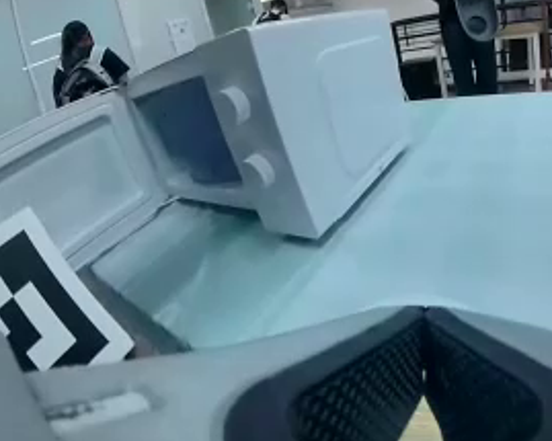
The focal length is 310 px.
<question>Please tell me the depth of the pale blue-green tabletop seen at (546, 202) as seen from the camera. (in mm) A rough figure will do. Return JSON.</question>
<answer>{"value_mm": 265}</answer>
<question>Say which is nearer to the lens: the surface at (409, 249) or the surface at (146, 56). Return JSON.</question>
<answer>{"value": "surface at (409, 249)"}</answer>
<question>Give the depth of the surface at (304, 134) relative to the camera. (in mm) A rough figure will do. Return JSON.</question>
<answer>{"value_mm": 334}</answer>
